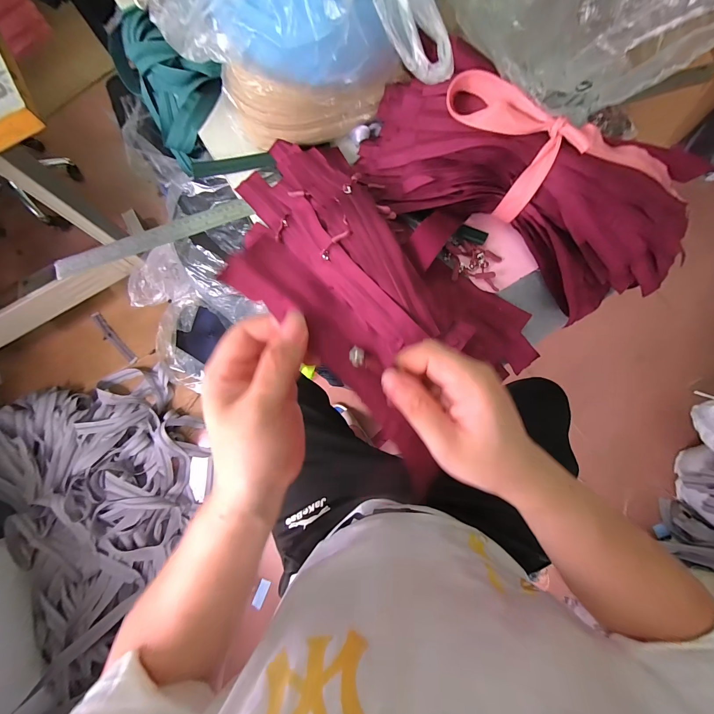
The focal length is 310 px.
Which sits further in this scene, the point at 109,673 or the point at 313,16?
the point at 313,16

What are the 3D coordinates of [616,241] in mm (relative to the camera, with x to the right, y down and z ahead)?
(295, -132, 353)

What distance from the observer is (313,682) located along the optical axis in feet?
0.67

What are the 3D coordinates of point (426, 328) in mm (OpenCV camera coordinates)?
(81, -34, 362)

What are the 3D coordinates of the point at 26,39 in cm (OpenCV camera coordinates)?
(-118.5, -113.8, 111.1)

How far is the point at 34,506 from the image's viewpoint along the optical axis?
3.038 ft

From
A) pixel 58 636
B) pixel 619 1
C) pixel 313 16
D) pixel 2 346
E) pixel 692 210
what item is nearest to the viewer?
pixel 313 16

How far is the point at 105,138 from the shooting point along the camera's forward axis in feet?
4.32

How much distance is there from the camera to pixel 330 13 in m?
0.28

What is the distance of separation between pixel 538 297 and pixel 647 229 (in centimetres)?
12.3

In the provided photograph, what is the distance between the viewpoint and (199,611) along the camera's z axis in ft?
0.80

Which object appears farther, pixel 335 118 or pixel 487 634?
pixel 335 118

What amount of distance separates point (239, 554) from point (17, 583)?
127.7 centimetres

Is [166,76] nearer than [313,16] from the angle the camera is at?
No

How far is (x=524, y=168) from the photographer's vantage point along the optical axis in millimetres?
344

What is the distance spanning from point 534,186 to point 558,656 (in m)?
0.43

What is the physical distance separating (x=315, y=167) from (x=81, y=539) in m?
1.21

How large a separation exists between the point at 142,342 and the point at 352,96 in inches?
49.58

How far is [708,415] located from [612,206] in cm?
97.8

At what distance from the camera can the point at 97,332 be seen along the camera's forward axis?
1.15 meters

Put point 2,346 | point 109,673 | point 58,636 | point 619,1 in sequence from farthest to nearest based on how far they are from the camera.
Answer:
1. point 2,346
2. point 58,636
3. point 619,1
4. point 109,673

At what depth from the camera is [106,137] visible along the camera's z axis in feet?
4.32

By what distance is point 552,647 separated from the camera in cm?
23.5
